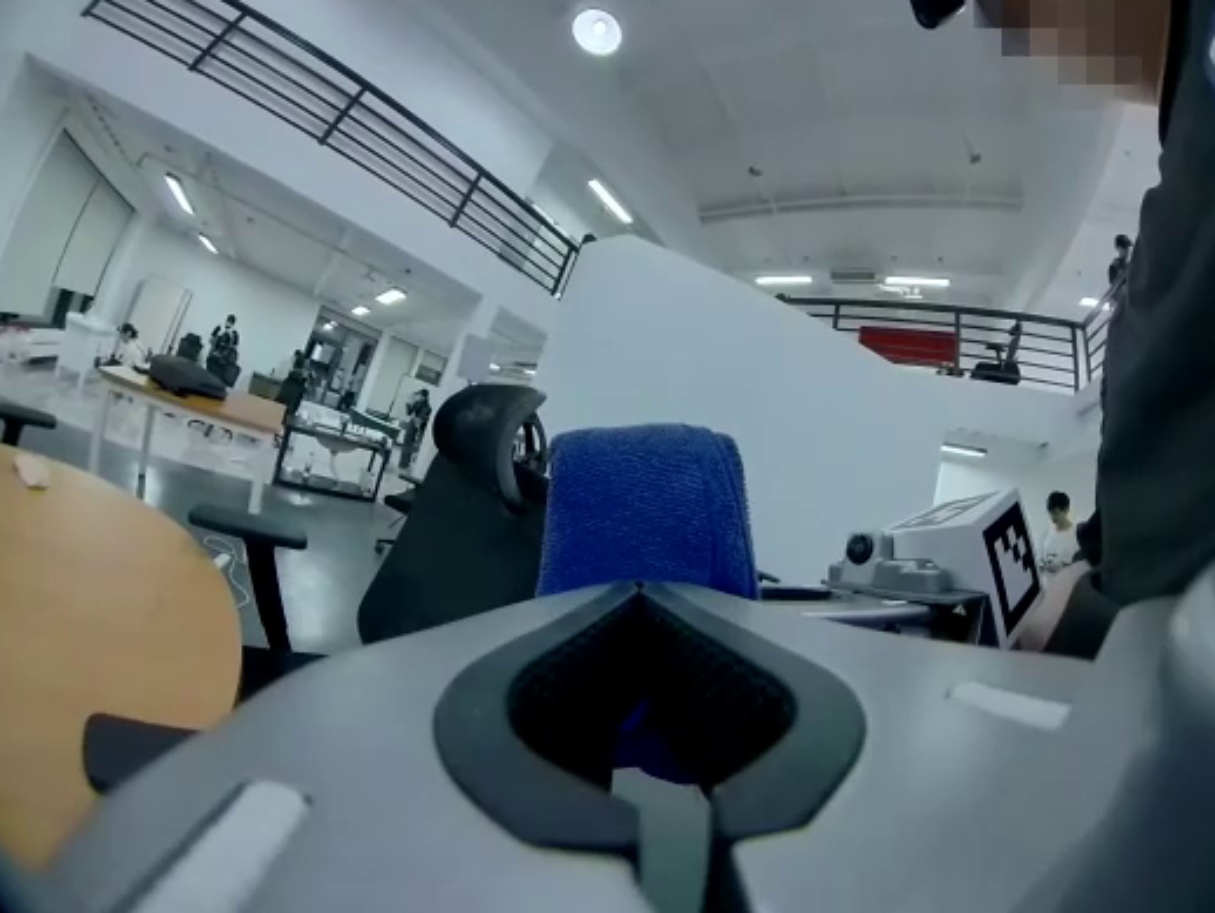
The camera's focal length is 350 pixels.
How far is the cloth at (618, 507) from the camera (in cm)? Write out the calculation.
Real span ≈ 8.2 cm
Edges: (546, 506), (748, 511)
Span in the image = √((748 − 546)² + (511 − 506)²) = 202 px
Depth = focal length × real span / span in the image = 350 × 8.2 / 202 = 14.2 cm
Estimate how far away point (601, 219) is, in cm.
617.3
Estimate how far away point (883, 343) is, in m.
3.579
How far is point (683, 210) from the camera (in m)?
6.022
